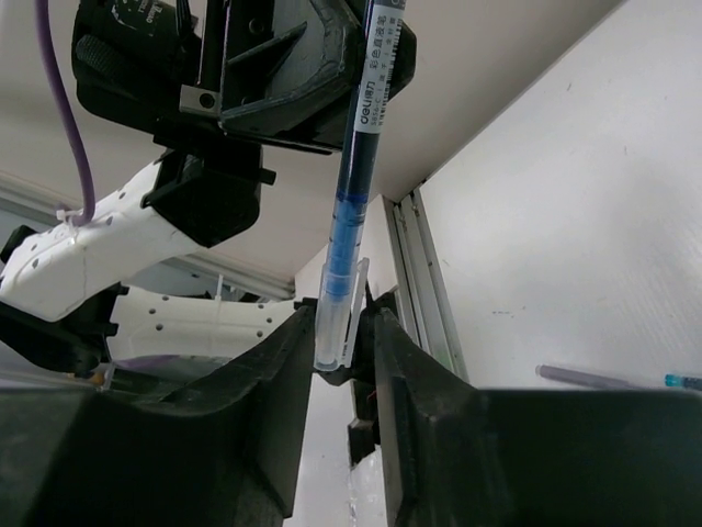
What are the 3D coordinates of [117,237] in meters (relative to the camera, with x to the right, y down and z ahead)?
(-0.184, -0.017, 0.324)

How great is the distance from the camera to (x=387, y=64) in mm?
109

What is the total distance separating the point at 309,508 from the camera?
60.3 cm

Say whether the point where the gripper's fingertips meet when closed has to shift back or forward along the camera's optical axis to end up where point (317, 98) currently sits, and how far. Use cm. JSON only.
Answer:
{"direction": "back", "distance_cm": 2.1}

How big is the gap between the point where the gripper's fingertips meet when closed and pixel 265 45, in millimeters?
98

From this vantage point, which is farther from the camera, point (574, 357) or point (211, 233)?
point (574, 357)

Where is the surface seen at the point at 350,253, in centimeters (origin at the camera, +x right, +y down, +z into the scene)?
(-0.3, -0.2, 13.3)

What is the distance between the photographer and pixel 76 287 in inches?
14.13

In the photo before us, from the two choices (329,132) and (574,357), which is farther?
(574,357)

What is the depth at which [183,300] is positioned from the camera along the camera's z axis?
455 mm

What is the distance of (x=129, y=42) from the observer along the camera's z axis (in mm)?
218

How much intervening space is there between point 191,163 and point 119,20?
0.091 meters

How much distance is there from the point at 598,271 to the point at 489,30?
0.342m

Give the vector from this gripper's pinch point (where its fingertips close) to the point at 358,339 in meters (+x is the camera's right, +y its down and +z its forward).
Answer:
(0.003, 0.081, 0.395)

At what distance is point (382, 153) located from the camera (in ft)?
2.215

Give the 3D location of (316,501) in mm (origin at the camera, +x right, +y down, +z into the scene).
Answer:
(-62, 337, 598)

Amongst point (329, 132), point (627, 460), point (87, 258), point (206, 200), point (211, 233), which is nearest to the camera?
point (627, 460)

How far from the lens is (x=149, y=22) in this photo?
221 mm

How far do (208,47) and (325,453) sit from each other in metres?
0.574

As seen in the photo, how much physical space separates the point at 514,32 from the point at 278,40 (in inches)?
20.13

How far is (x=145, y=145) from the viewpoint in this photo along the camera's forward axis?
0.613m

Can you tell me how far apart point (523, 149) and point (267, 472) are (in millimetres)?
529

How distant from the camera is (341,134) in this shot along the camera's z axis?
0.170 meters

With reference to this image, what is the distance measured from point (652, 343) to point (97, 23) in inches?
16.90

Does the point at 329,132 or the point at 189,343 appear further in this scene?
the point at 189,343

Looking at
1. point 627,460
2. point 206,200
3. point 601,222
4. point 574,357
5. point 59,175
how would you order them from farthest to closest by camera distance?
point 59,175 → point 601,222 → point 574,357 → point 206,200 → point 627,460

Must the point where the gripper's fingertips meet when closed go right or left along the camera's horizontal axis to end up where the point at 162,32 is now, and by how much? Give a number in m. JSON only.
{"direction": "left", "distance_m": 0.098}
